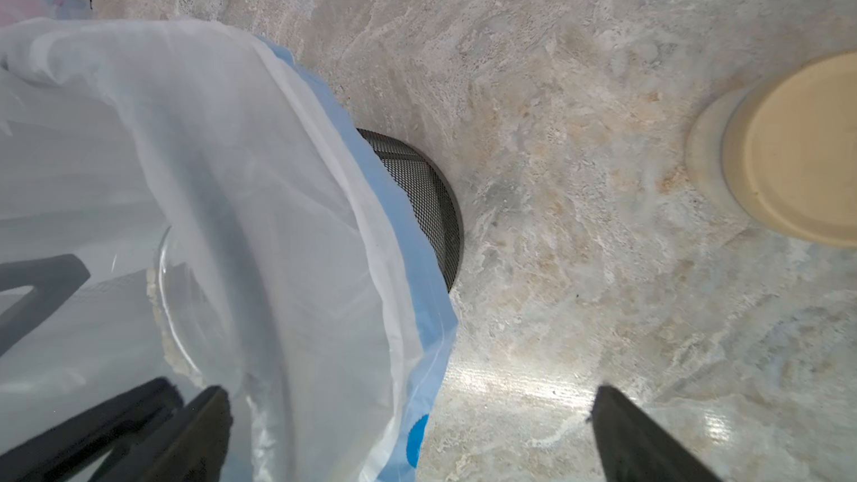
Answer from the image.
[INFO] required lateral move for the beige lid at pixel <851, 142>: right
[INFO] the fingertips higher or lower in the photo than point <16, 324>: lower
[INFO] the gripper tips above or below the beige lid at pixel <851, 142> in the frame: below
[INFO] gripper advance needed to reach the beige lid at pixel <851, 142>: 9.8 centimeters
